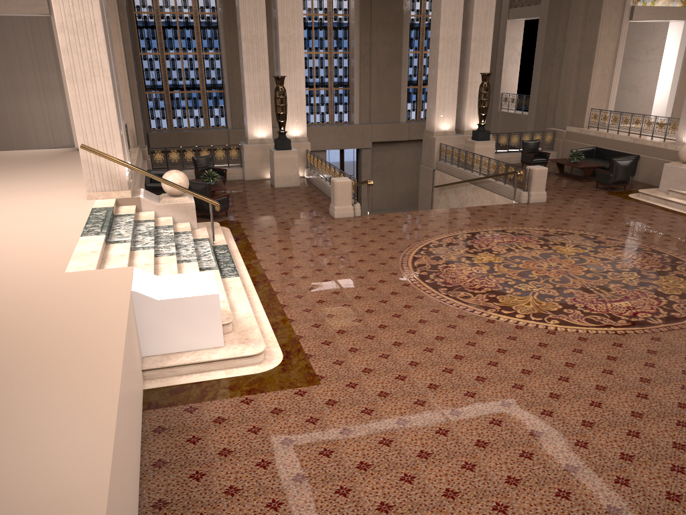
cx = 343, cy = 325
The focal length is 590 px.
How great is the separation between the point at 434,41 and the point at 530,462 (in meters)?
15.8

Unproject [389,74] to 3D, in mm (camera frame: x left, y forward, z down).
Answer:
(-1881, 23849, -10141)

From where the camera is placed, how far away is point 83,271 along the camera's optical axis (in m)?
6.90

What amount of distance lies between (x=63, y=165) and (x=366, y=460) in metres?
12.0

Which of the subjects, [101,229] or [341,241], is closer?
[101,229]

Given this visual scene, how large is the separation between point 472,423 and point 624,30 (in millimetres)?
18398

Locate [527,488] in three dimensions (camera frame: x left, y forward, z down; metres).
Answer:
(-1.52, 4.86, 1.34)

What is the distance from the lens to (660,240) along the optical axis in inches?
445

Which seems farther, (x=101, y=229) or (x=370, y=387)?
(x=101, y=229)

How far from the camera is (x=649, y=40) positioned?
22.9 m

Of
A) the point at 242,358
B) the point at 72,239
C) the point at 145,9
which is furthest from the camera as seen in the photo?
the point at 145,9

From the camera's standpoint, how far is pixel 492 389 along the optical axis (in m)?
6.29

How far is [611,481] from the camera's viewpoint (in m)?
4.92

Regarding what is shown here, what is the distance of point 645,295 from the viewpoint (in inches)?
345

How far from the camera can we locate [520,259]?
1030 centimetres

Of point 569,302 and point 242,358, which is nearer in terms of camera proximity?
point 242,358

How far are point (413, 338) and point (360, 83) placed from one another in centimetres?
1902

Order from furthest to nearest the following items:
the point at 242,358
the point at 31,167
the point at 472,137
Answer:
the point at 472,137, the point at 31,167, the point at 242,358

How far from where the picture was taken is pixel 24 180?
12142 mm

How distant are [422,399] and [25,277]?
467 centimetres

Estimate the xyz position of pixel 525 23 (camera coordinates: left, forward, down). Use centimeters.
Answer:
(-781, 2525, -1292)

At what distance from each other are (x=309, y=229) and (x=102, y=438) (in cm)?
876

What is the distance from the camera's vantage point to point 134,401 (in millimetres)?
5399
